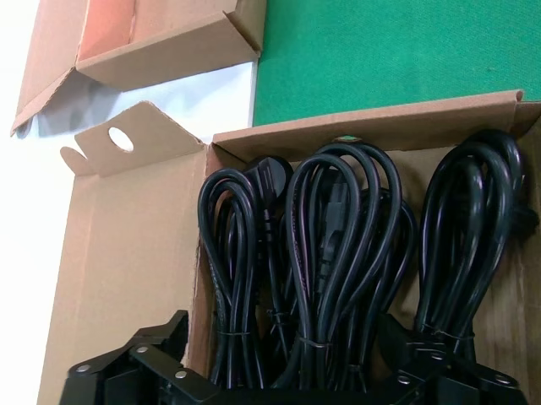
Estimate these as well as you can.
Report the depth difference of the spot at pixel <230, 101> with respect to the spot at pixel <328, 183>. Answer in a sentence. The front-to-back separation from the spot at pixel <328, 183> back to the spot at pixel <230, 101> is 8.7 centimeters.
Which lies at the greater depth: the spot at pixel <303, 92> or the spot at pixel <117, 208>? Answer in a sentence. Measured from the camera, the farther of the spot at pixel <303, 92> and the spot at pixel <117, 208> is the spot at pixel <117, 208>.
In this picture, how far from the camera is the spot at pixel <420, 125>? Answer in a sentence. The spot at pixel <420, 125> has a depth from the camera of 18.0 centimeters.
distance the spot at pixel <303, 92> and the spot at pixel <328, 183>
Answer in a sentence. The real-world distance between the spot at pixel <303, 92> and the spot at pixel <328, 183> is approximately 9.6 centimeters.
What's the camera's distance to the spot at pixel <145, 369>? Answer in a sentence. From the lens, the spot at pixel <145, 369> is about 10.3 centimeters away.
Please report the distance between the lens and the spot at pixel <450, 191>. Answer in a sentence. The distance between the lens and the spot at pixel <450, 191> is 17.8 centimeters.
